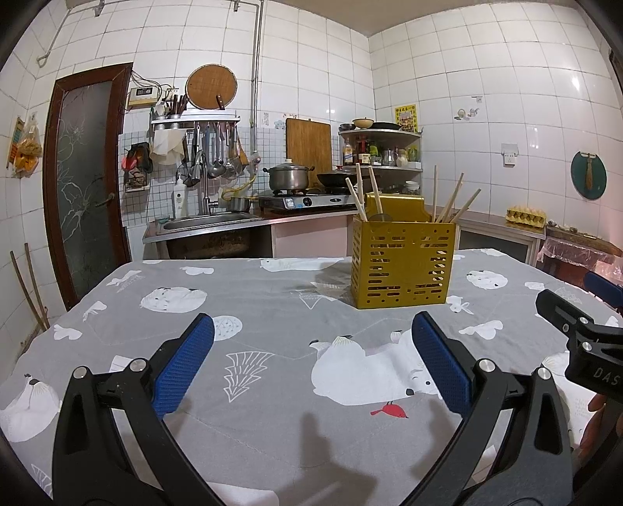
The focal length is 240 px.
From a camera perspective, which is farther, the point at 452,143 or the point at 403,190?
the point at 403,190

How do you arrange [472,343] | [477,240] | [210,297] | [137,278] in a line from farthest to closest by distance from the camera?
[477,240]
[137,278]
[210,297]
[472,343]

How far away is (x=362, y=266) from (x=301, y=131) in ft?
5.604

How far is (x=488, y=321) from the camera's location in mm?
270

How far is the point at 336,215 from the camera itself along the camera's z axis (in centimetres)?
137.8

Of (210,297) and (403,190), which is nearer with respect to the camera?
(210,297)

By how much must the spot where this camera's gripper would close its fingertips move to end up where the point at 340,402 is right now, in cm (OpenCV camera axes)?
(2.6, 10.0, 4.9)

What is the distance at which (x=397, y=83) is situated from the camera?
73.68 inches

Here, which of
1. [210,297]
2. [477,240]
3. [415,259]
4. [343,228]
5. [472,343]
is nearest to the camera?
[472,343]

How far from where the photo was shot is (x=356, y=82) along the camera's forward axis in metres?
1.976

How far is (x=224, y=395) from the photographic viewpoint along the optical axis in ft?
0.590

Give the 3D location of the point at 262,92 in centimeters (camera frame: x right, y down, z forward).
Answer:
(-36.5, -116.5, 150.0)

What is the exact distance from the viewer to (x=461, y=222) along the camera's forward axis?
1.209 m

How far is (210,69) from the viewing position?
1.214 meters

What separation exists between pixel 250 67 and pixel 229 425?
198.7 centimetres

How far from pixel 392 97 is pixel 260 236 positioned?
195.7 centimetres

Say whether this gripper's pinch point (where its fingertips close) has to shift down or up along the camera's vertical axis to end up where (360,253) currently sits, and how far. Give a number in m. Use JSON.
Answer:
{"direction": "up", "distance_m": 0.027}

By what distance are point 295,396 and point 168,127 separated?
153.7cm

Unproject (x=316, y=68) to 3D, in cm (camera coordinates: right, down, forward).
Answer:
(4.7, -159.3, 170.0)

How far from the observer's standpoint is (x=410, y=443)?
127 mm

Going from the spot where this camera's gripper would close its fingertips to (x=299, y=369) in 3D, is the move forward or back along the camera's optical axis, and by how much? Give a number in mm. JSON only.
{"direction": "forward", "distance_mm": 92}

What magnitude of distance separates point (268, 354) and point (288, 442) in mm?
115

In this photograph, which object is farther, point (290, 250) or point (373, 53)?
point (373, 53)

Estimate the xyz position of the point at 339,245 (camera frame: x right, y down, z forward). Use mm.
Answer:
(176, -20, 1523)

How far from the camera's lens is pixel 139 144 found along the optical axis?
1.074m

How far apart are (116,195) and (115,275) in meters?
1.111

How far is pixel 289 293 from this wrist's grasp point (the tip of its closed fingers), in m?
0.265
